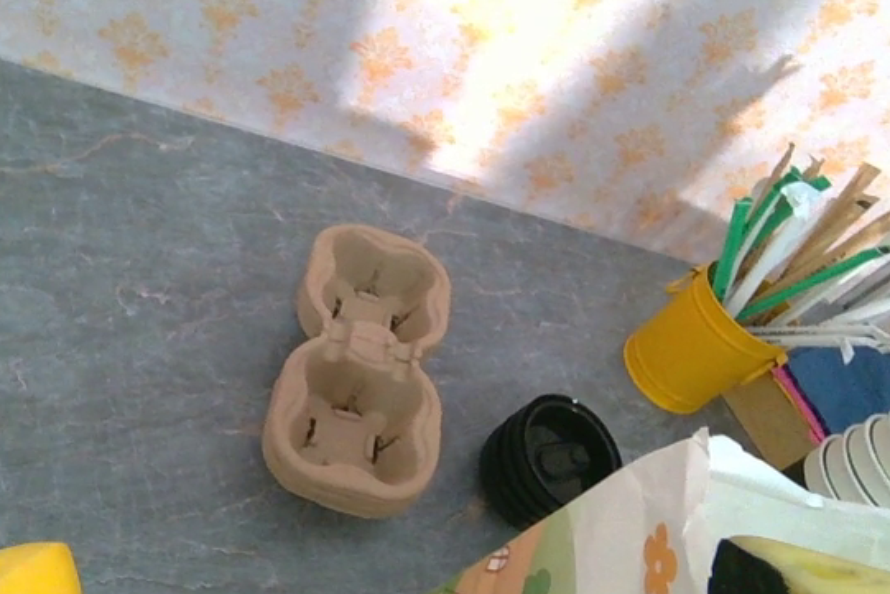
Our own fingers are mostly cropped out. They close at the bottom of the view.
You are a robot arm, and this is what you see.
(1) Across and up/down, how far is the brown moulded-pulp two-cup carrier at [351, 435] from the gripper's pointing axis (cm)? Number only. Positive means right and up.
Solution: -2.6, -17.8
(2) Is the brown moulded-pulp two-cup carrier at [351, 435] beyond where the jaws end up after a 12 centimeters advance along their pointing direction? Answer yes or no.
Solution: Yes
